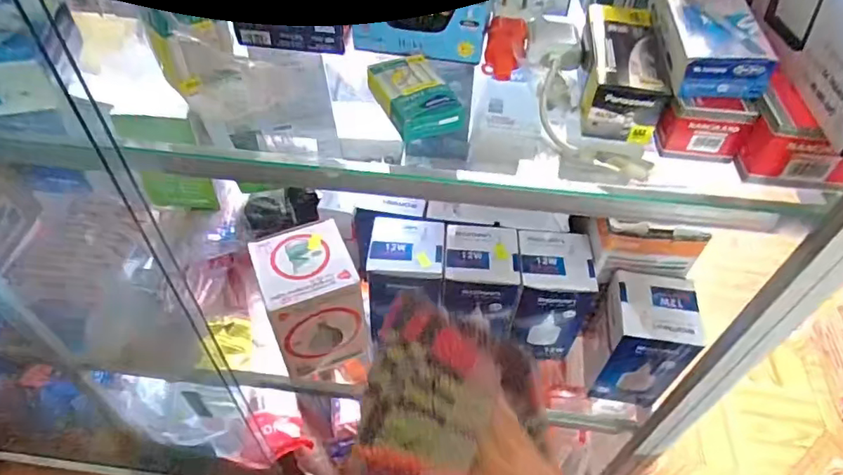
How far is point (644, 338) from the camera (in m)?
0.582
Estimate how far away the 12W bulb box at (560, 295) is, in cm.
65.6
